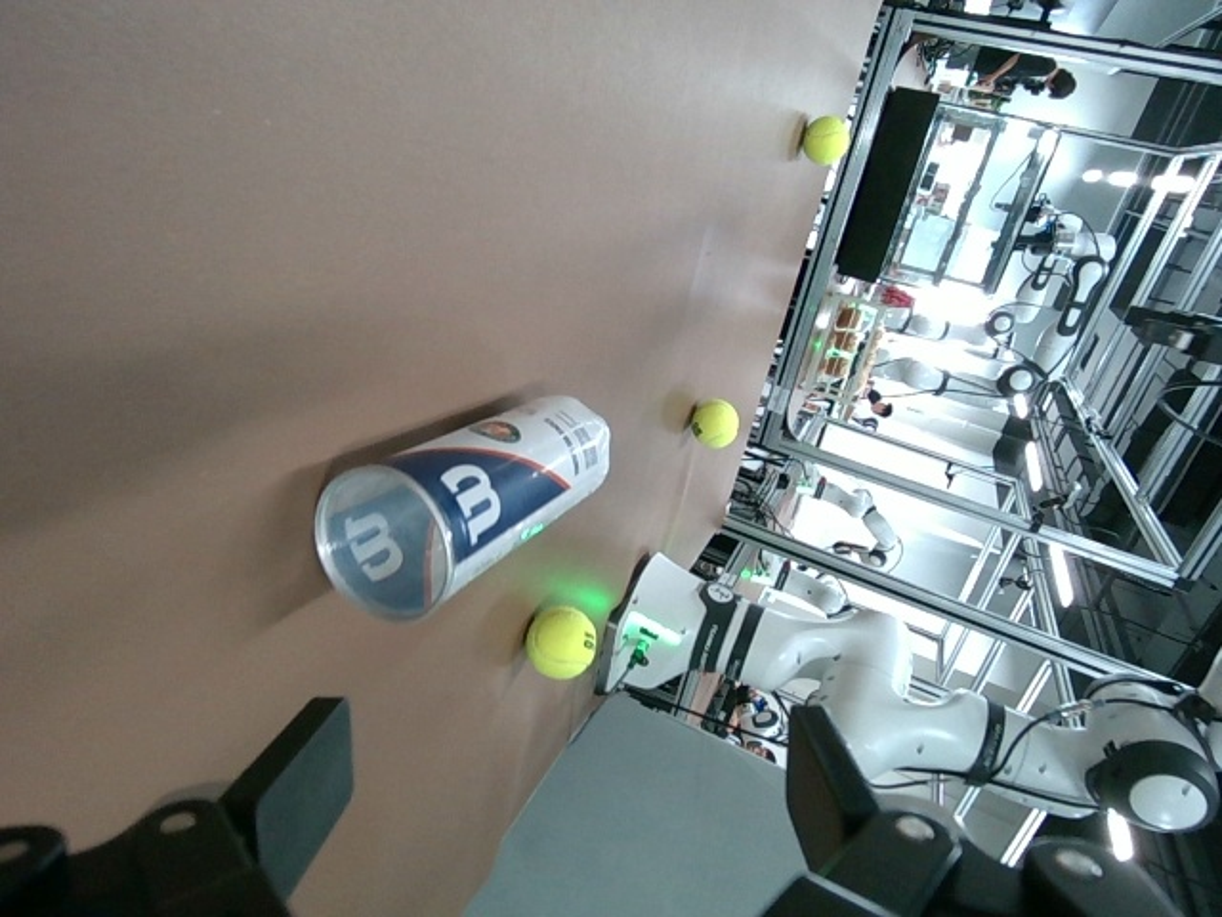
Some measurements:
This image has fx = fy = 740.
The breadth of the ball @ (562, 639) is about 2.5 inches.
The width across the can works out to 2.8 inches.
Between the ball @ (562, 639) and the can, the one closer to the camera is the can.
